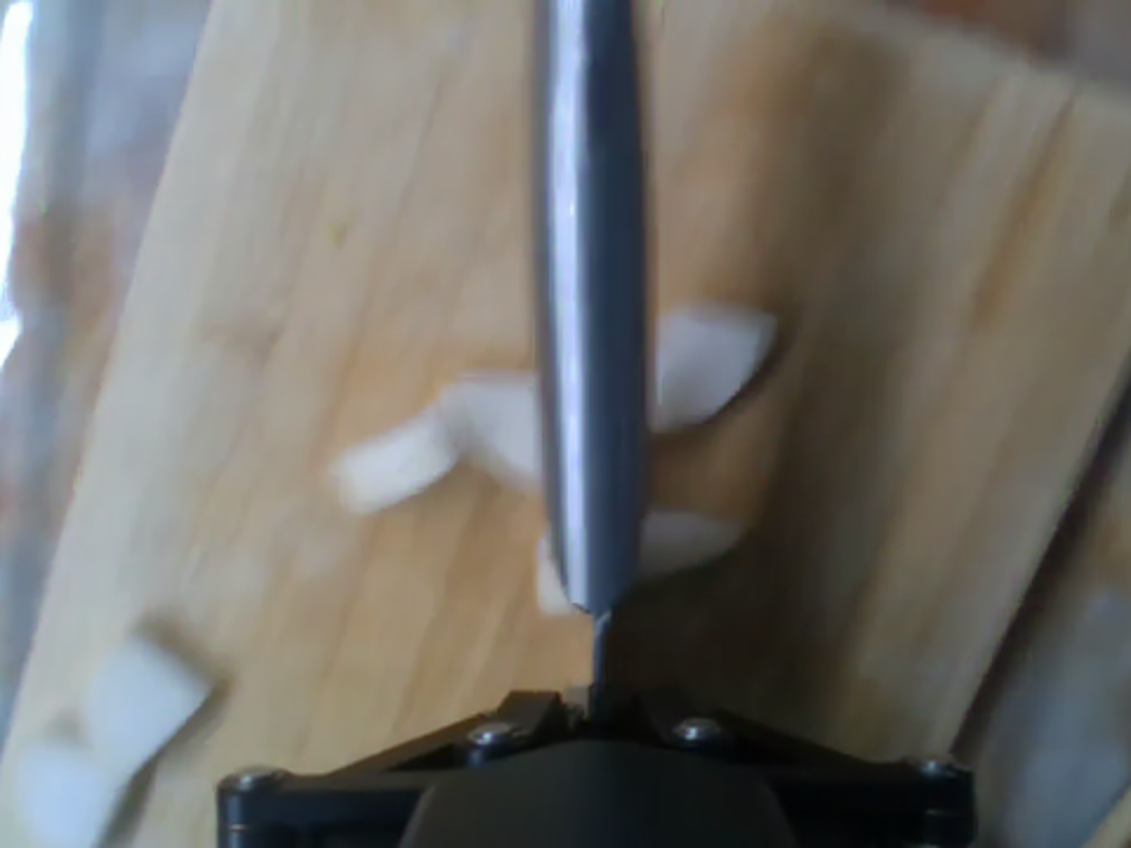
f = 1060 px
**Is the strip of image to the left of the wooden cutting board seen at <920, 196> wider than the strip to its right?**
Yes.

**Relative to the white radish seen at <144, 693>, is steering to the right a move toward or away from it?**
Away from.

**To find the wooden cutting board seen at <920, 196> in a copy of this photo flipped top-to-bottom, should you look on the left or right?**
Right.

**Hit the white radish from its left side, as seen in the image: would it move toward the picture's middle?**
Yes.

